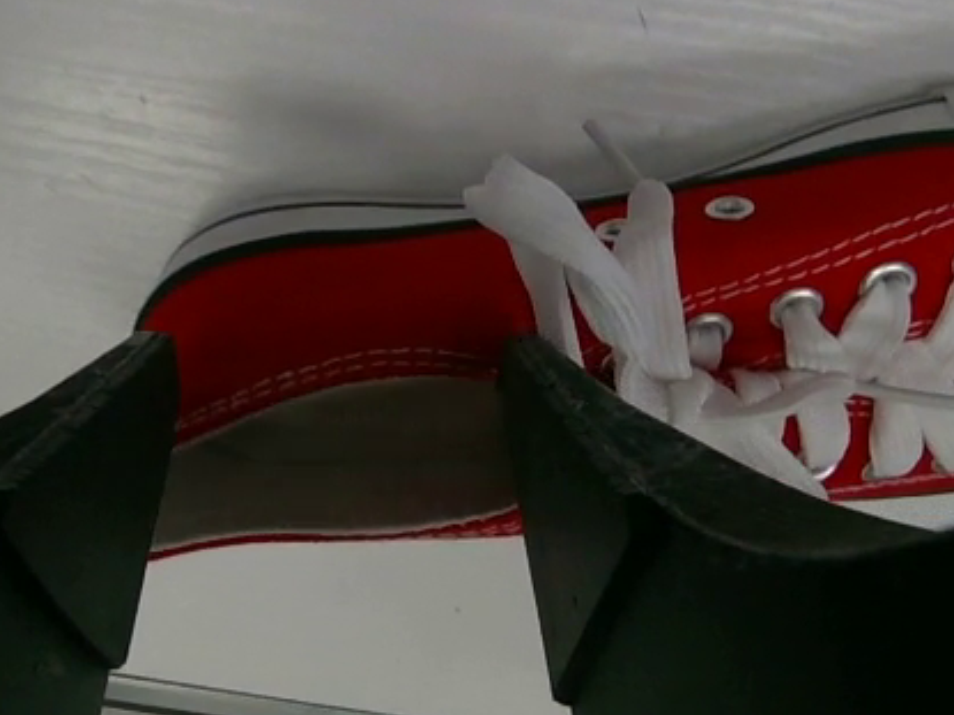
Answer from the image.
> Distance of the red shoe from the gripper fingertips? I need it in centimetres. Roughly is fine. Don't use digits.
eleven centimetres
